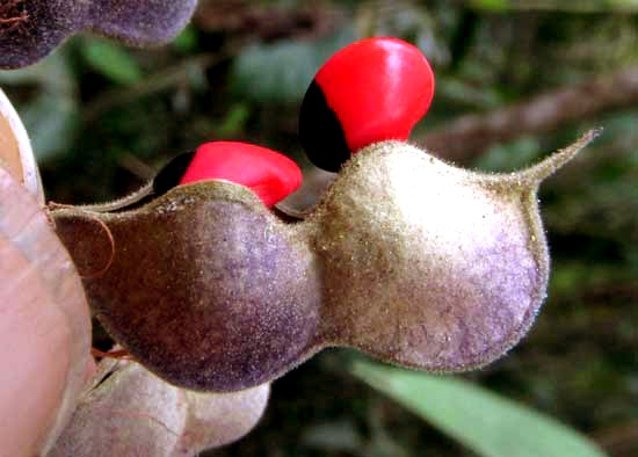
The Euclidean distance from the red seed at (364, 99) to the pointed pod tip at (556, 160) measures one centimetre.
